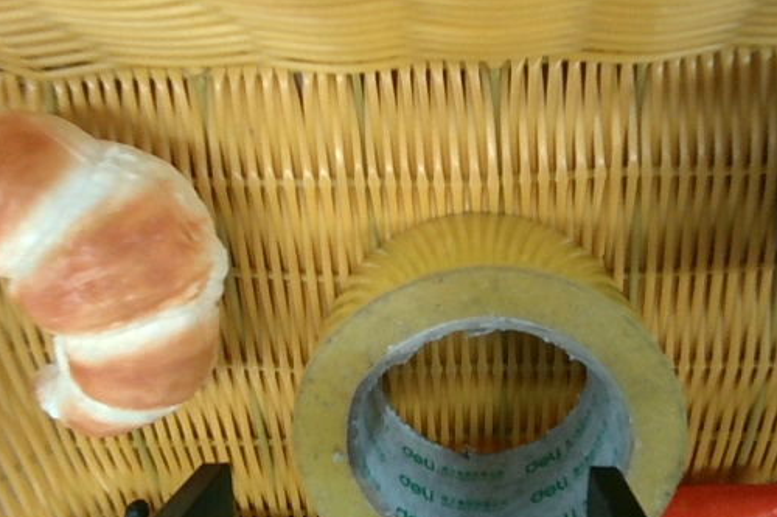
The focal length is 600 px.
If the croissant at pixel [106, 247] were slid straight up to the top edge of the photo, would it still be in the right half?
no
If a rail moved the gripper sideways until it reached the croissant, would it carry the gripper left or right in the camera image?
left
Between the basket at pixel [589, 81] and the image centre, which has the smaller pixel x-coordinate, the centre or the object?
the centre
